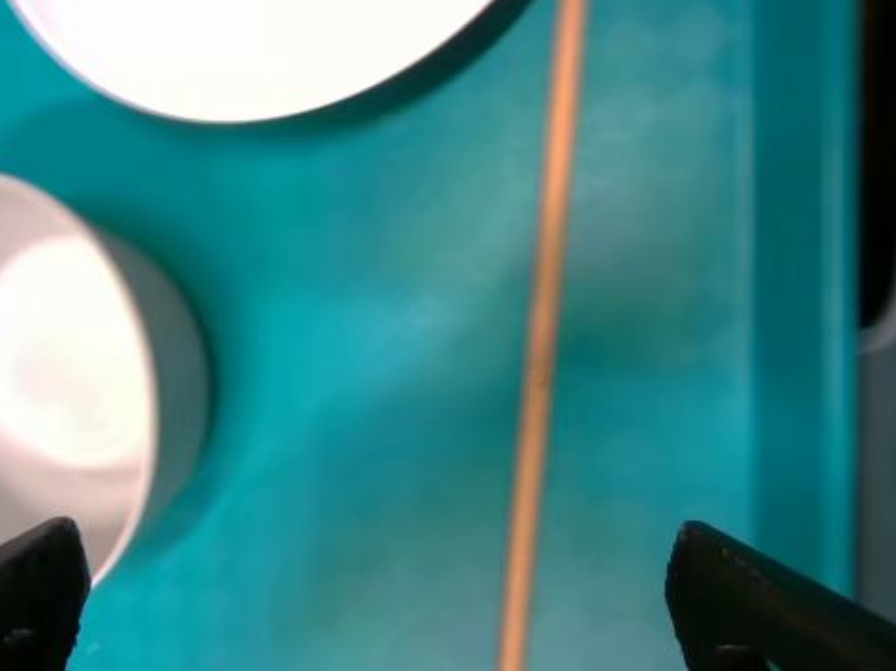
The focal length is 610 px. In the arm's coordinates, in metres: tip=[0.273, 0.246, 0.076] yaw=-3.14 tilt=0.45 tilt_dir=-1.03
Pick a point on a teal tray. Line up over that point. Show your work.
Teal tray: pixel (335, 222)
Spot straight below the gripper: (443, 441)
Gap right in the image ≈ -0.033 m
Gap up in the image ≈ 0.062 m
Image right, in the arm's axes = (cos(yaw), sin(yaw)) = (cos(-3.14), sin(-3.14)) = (-1.000, -0.002)
Image up, in the arm's axes = (-sin(yaw), cos(yaw)) = (0.002, -1.000)
Move = gap right × image right + gap up × image up = -0.033 × (-1.000, -0.002) + 0.062 × (0.002, -1.000) = (0.033, -0.062) m
Goal = tip + move = (0.273, 0.246) + (0.033, -0.062) = (0.306, 0.184) m
Distance to move = √(0.033² + (-0.062)²) = 0.070 m
Lined up to begin with (within 0.02 m)? 0.070 ≥ 0.02, so no
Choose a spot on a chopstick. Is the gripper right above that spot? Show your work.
Chopstick: pixel (536, 448)
Spot straight below the gripper: (443, 441)
Gap right in the image ≈ 0.025 m
Gap up in the image ≈ -0.001 m
Image right, in the arm's axes = (cos(yaw), sin(yaw)) = (cos(-3.14), sin(-3.14)) = (-1.000, -0.002)
Image up, in the arm's axes = (-sin(yaw), cos(yaw)) = (0.002, -1.000)
Move = gap right × image right + gap up × image up = 0.025 × (-1.000, -0.002) + (-0.001) × (0.002, -1.000) = (-0.025, 0.001) m
Goal = tip + move = (0.273, 0.246) + (-0.025, 0.001) = (0.248, 0.247) m
Distance to move = √((-0.025)² + 0.001²) = 0.025 m
Lined up (within 0.02 m)? 0.025 ≥ 0.02, so no
